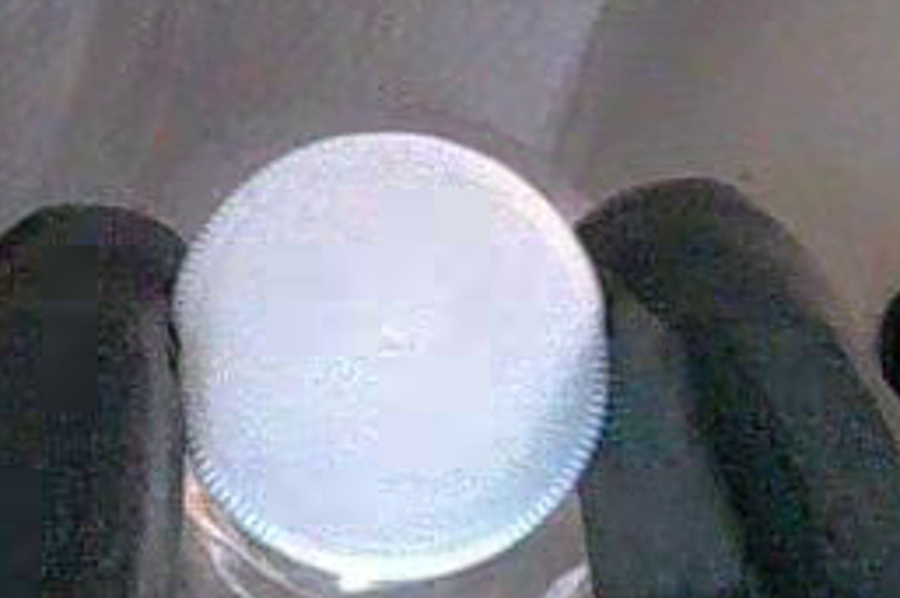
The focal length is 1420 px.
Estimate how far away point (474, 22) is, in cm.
64.0
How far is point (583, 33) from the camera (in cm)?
62.4
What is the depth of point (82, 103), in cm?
71.6
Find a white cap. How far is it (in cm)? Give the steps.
Position in the image: (393, 326)
Endpoints: (372, 133), (417, 579)
Apparent span = sqrt((417 - 372)^2 + (579 - 133)^2) = 448 px
Physical span ≈ 2.9 cm
Distance from the camera = focal length * physical span / apparent span = 1420 * 2.9 / 448 = 9.2 cm
